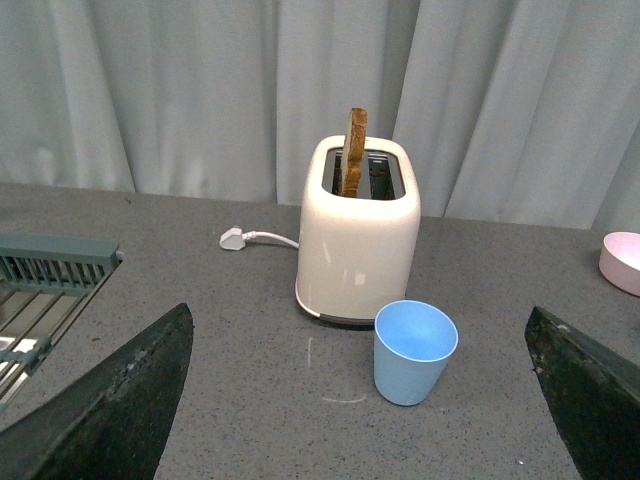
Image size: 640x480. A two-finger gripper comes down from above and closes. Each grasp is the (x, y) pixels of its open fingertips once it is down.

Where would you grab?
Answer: [[366, 333], [457, 362]]

